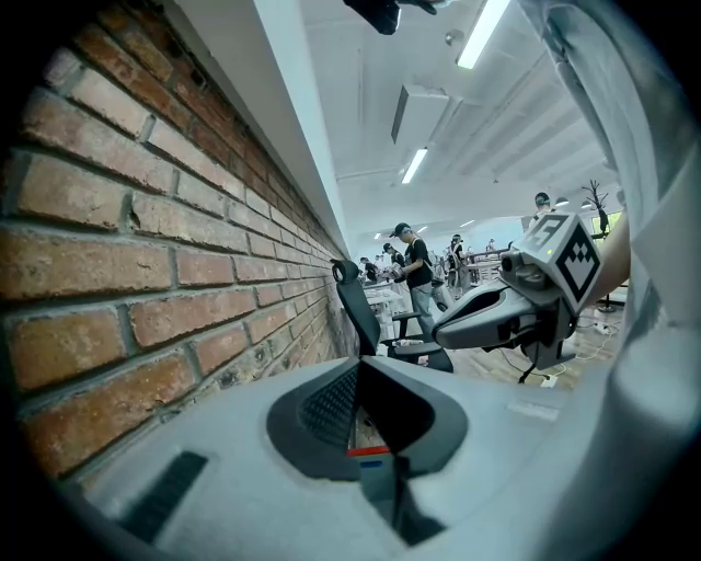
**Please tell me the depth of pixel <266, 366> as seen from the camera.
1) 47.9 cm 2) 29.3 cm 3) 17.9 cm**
2) 29.3 cm

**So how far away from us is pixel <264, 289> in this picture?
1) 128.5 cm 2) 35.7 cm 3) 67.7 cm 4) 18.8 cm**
2) 35.7 cm

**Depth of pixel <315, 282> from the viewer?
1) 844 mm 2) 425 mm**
1) 844 mm

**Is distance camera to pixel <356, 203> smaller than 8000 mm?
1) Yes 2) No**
1) Yes

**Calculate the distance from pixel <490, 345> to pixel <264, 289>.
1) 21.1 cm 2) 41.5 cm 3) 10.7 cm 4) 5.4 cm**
2) 41.5 cm

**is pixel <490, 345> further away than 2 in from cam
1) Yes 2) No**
1) Yes

